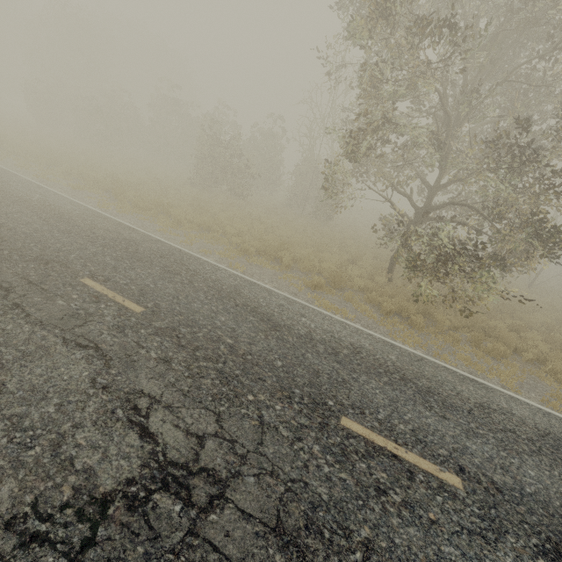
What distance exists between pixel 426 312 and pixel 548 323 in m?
7.46

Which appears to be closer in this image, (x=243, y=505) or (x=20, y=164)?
(x=243, y=505)

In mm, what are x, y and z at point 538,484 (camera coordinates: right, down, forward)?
(3916, 3089, 4270)

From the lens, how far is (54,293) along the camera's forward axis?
5.20m

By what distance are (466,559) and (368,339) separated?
4335mm

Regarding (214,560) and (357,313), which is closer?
(214,560)

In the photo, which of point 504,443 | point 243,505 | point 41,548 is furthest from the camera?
point 504,443

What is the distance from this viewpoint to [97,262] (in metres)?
6.65

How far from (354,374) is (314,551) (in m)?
3.05

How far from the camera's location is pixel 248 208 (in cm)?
1878

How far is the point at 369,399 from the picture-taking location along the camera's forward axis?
16.3 feet

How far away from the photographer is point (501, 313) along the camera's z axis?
13.1m

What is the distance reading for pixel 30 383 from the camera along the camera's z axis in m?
3.54

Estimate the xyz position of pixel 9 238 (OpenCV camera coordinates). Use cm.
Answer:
(-633, -99, 654)

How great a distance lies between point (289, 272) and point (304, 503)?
7870 mm

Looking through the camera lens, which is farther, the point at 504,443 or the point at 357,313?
the point at 357,313

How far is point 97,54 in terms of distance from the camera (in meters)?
32.8

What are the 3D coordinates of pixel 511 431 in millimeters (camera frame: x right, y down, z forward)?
(4323, 2824, 5270)

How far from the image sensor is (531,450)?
492 centimetres

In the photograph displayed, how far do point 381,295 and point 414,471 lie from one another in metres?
7.20

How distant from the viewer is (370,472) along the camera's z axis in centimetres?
367

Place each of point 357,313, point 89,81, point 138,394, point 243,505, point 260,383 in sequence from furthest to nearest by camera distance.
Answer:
point 89,81
point 357,313
point 260,383
point 138,394
point 243,505
